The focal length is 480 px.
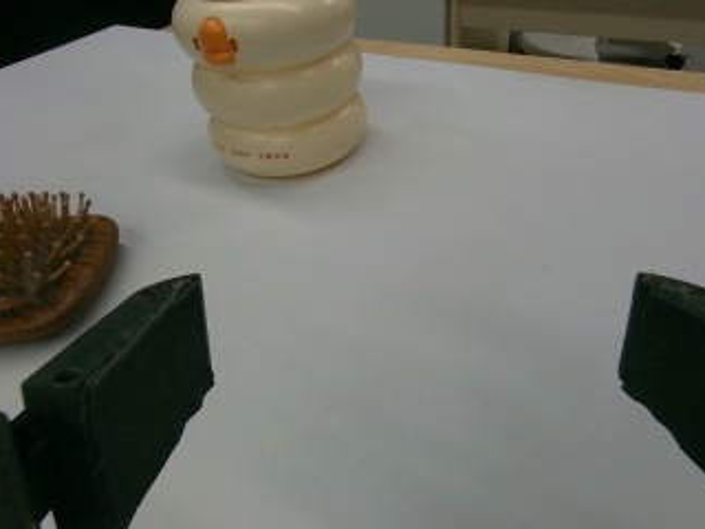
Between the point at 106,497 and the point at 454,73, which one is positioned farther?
the point at 454,73

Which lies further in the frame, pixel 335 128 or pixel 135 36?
pixel 135 36

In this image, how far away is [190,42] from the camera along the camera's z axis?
9.79 inches

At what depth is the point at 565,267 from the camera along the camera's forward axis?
0.214 meters

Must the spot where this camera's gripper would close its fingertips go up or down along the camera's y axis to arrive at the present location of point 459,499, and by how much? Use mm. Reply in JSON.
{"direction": "down", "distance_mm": 67}

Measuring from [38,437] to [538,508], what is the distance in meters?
0.136

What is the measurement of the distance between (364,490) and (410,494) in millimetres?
15

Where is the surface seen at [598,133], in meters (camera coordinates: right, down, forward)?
(0.158, -0.084, 0.299)

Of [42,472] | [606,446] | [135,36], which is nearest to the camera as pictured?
[42,472]

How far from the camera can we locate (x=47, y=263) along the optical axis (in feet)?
0.725

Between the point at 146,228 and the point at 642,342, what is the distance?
0.257 metres

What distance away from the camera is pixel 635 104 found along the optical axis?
32.1cm

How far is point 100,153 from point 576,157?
0.325 meters

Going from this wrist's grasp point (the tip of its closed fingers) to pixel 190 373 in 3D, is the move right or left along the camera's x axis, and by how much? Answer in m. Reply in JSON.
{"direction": "left", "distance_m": 0.043}

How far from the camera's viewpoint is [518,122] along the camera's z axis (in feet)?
1.051

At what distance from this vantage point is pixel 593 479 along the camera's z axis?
5.75 inches

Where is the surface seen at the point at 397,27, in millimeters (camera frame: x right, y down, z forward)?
(138, -716, 1437)

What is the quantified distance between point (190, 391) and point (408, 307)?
0.132 metres

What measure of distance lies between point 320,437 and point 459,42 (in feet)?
4.868

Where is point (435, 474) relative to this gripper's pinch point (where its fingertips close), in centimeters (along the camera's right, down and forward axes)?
(1.3, 6.2, 4.2)

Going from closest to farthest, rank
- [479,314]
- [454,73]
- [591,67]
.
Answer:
[479,314], [454,73], [591,67]

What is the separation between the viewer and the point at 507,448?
157 millimetres

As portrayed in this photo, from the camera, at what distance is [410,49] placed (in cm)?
48.9

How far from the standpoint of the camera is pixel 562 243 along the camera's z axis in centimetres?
22.7

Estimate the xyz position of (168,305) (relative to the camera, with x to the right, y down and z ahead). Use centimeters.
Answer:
(-3.1, 0.7, 8.2)

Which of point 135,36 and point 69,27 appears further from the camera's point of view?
point 69,27

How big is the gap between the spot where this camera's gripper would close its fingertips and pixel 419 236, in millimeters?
134
